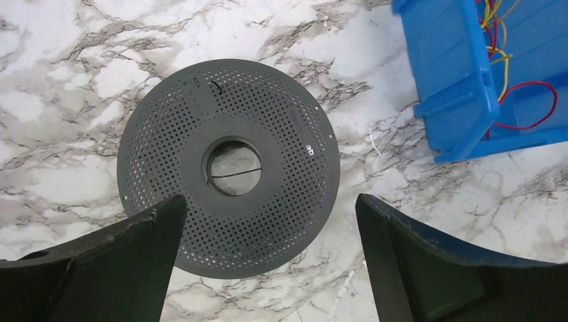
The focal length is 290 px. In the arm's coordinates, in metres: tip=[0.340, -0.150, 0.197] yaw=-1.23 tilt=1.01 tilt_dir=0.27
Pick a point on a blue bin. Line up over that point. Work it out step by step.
Blue bin: at (458, 80)
Spot straight below the gripper: (263, 202)
Gap right in the image ≈ 0.180 m
Gap up in the image ≈ 0.112 m
Image right, in the arm's axes = (cos(yaw), sin(yaw)) = (cos(-1.23), sin(-1.23)) = (0.334, -0.942)
Image up, in the arm's axes = (-sin(yaw), cos(yaw)) = (0.942, 0.334)
Move = gap right · image right + gap up · image up = 0.180 · (0.334, -0.942) + 0.112 · (0.942, 0.334) = (0.166, -0.132) m
Goal = tip + move = (0.340, -0.150) + (0.166, -0.132) = (0.506, -0.282) m
Length of the move = √(0.166² + (-0.132)²) = 0.212 m
Lined up to begin with (within 0.02 m)? 0.212 ≥ 0.02, so no
